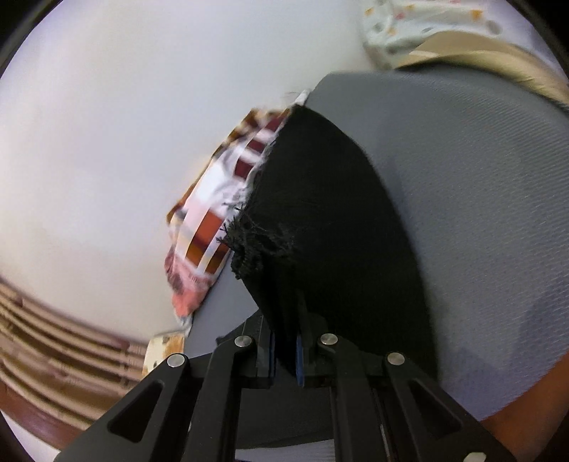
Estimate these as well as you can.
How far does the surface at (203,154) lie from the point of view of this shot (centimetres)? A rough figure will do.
58 centimetres
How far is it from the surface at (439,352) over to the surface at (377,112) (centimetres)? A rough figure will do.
26 centimetres
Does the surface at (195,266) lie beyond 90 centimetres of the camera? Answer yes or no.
no
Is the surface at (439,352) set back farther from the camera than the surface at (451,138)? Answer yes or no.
no
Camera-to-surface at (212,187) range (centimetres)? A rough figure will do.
52 centimetres
